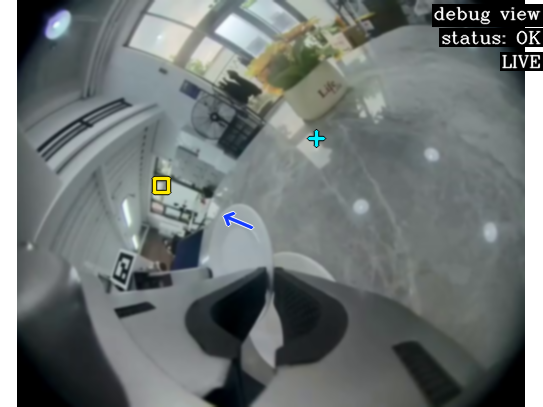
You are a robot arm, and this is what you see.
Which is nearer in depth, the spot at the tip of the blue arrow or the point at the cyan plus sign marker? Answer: spot at the tip of the blue arrow
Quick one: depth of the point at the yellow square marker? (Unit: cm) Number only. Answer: 374.2
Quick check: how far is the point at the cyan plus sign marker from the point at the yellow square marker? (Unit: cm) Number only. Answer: 540.8
